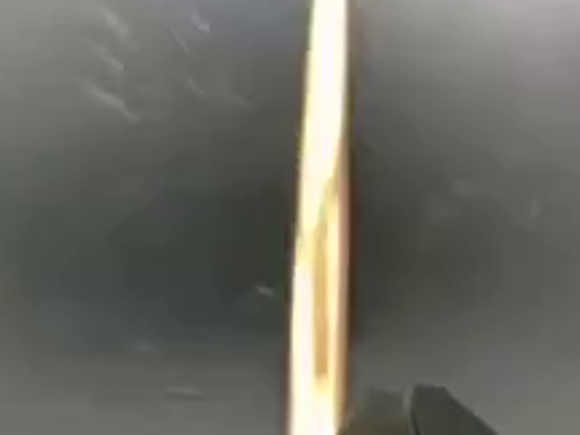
From where this photo was taken, how far away is the point at 210,422 (millimeters)? Roughly is fine. Number only.
=> 134
If I'm looking through this camera, how far away is the copper knife at 318,167 (millimeters)? Roughly is fine. Number only.
=> 127
quick check: the point at 433,404 or the point at 350,320 closer to cam?
=> point at 433,404
how far is the copper knife at 318,167 from the point at 465,119 in real life
In millimeters, please. Roughly is fine. Number only.
=> 22
Depth reading at the point at 465,119 (millimeters)? Roughly is fine. Number only.
=> 127
What's the distance from my viewpoint to the point at 503,285 (millimeters)? Roughly is fine. Number only.
=> 132
